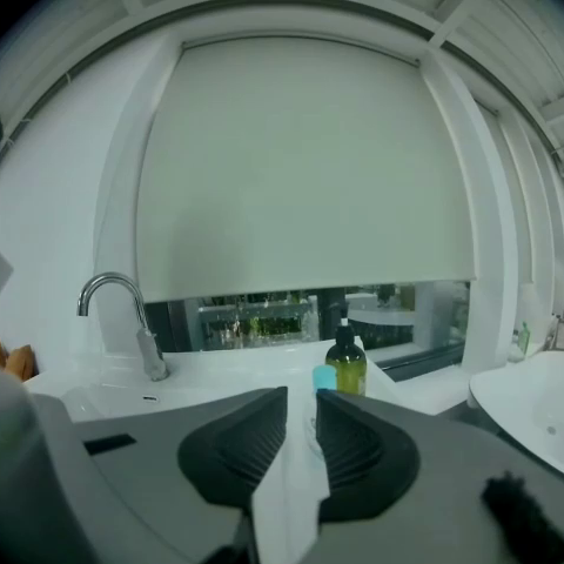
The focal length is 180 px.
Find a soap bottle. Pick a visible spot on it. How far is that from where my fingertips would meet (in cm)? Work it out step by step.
Where the fingertips would meet: at (295, 383), depth: about 10.7 cm
Soap bottle: at (344, 356), depth: about 22.8 cm
Ahead = object depth - fingertip depth = 22.8 - 10.7 = 12.1 cm
Right of the fingertips: about 5.8 cm
Down from the fingertips: about 2.2 cm
Total distance = sqrt(ahead^2 + right^2 + down^2) = sqrt(12.1^2 + 5.8^2 + 2.2^2) = 13.6 cm
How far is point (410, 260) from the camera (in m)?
0.631
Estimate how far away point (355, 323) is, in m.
1.326
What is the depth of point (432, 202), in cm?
61.9
